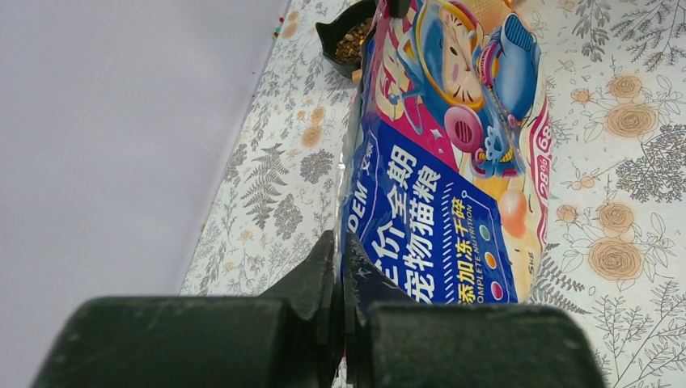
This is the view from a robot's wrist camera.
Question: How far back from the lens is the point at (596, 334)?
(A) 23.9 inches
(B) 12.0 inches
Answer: (B)

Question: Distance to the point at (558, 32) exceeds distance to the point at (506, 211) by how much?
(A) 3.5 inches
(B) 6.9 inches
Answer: (B)

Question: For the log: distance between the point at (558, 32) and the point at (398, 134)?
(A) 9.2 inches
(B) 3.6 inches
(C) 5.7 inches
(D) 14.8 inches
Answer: (D)

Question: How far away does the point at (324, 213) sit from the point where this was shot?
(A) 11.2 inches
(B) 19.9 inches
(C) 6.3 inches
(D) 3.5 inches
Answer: (B)

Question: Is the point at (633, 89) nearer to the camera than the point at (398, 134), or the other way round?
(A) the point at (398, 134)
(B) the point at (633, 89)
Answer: (A)

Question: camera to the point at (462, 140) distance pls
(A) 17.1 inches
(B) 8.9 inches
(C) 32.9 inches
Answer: (B)

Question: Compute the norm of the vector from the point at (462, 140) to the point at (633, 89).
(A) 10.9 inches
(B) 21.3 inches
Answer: (A)

